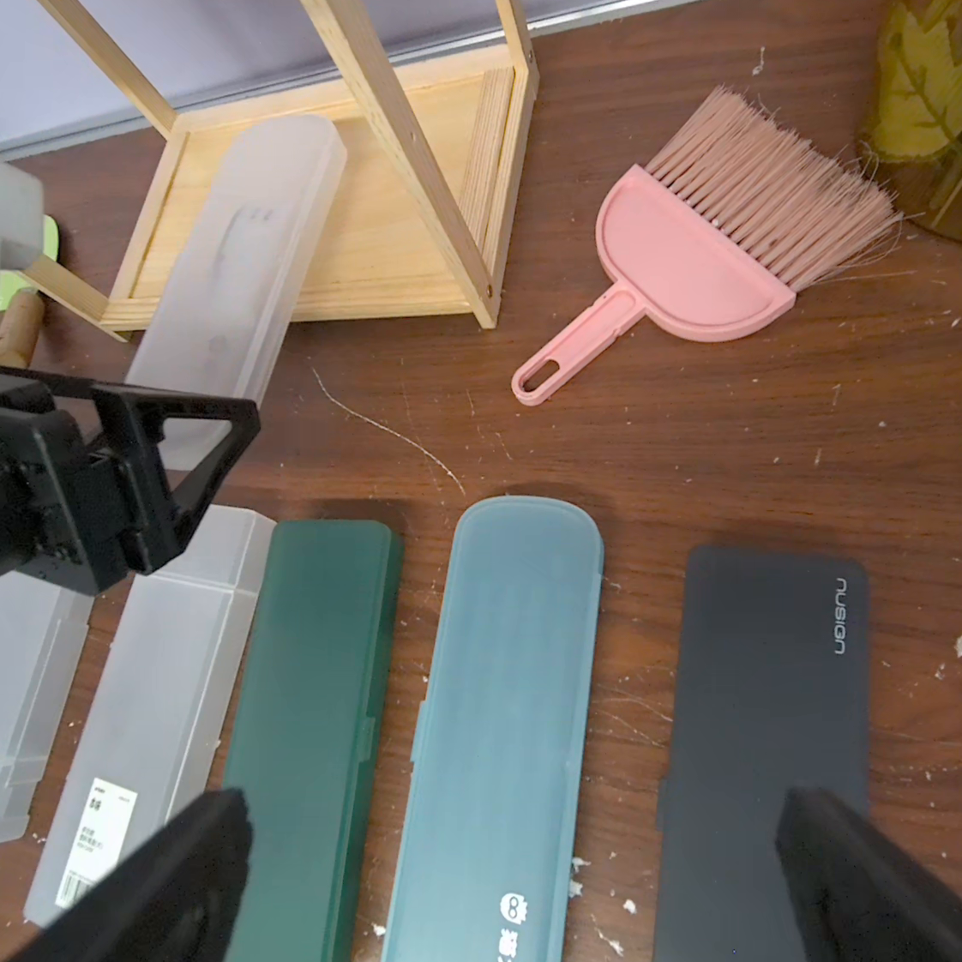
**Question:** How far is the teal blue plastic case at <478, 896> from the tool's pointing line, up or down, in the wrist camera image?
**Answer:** Down: 6 inches

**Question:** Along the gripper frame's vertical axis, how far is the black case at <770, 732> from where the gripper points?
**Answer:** Down: 3 inches

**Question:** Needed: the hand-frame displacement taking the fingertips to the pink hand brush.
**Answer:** Right: 5 inches, up: 3 inches, forward: 11 inches

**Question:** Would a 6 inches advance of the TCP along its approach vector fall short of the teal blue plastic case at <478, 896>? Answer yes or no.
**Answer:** No

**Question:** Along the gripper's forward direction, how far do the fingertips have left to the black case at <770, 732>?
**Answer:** 4 inches

